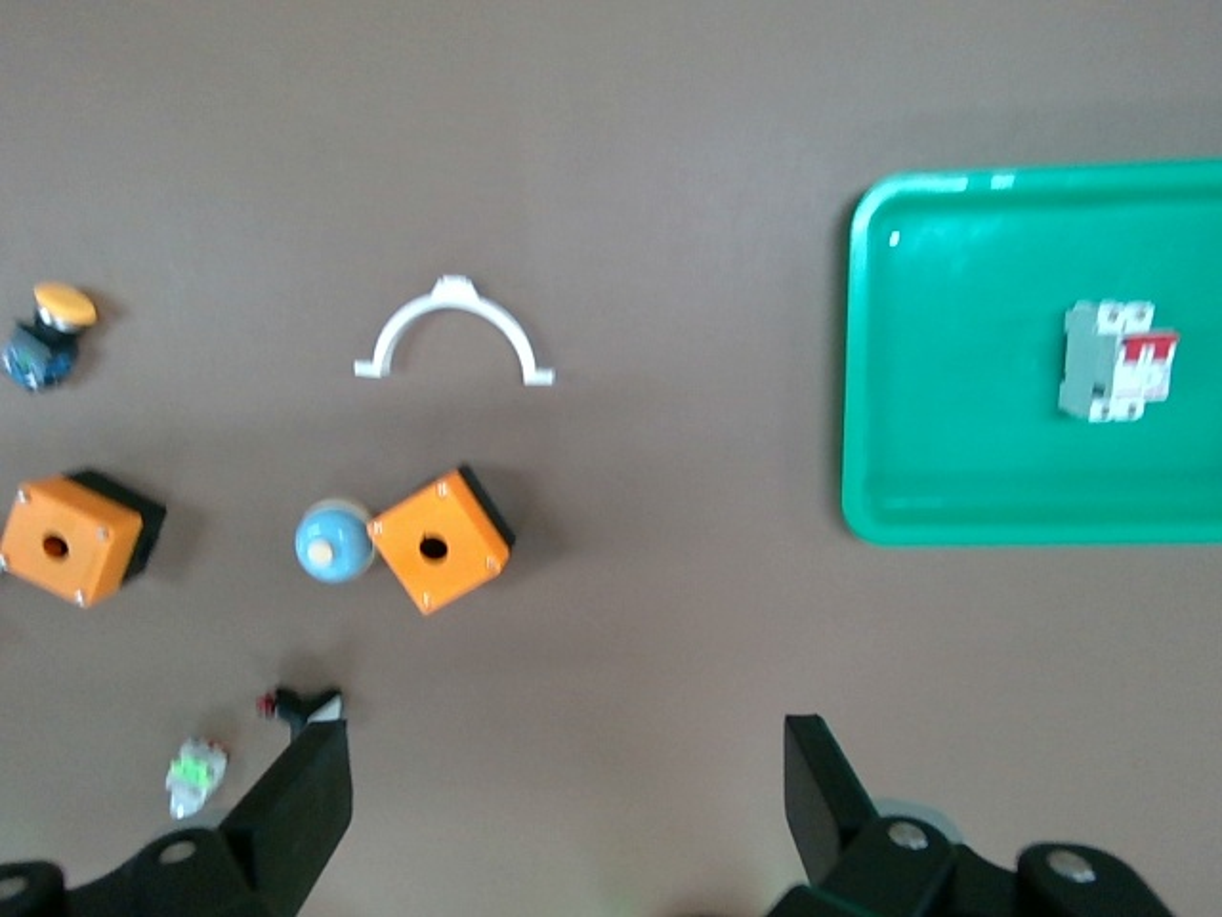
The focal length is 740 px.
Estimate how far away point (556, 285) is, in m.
0.552
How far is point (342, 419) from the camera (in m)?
0.587
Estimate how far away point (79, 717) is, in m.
0.668
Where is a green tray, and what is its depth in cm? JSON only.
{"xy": [969, 262], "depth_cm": 52.9}
